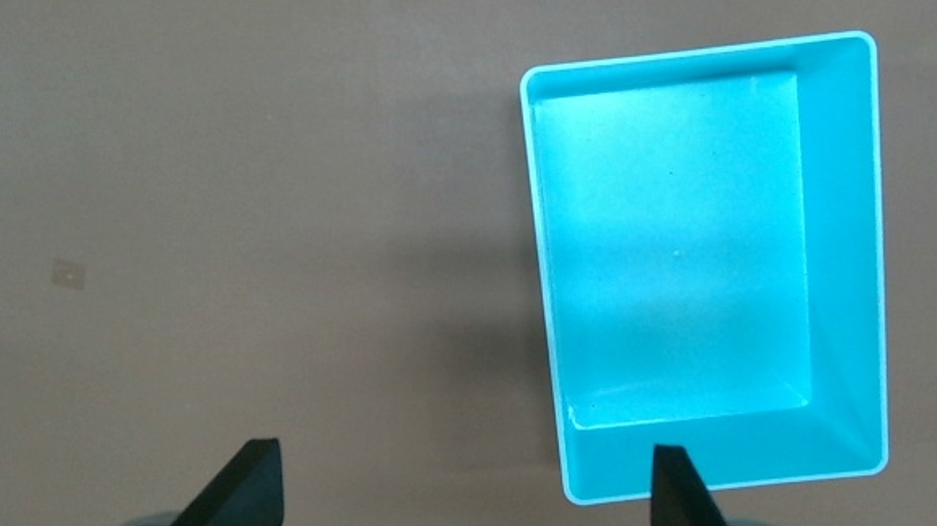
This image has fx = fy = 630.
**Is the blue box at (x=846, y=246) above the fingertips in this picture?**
yes

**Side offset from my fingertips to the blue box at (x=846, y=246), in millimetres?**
269 millimetres right

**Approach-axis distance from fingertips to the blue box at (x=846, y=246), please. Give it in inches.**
approximately 12.5 inches

